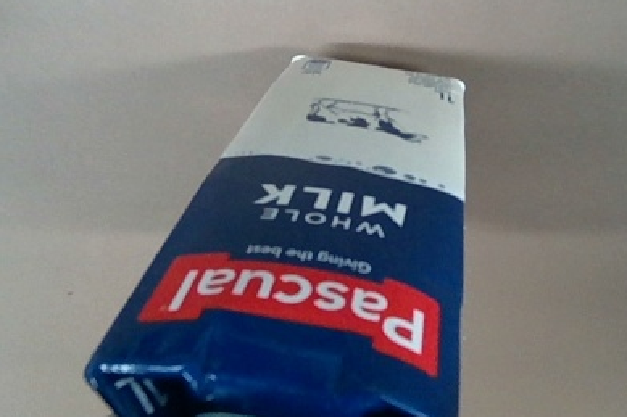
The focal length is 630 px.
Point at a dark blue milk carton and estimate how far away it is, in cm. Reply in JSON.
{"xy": [278, 358], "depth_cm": 10.9}
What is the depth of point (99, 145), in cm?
33.1
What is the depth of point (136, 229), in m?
0.352
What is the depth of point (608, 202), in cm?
31.0
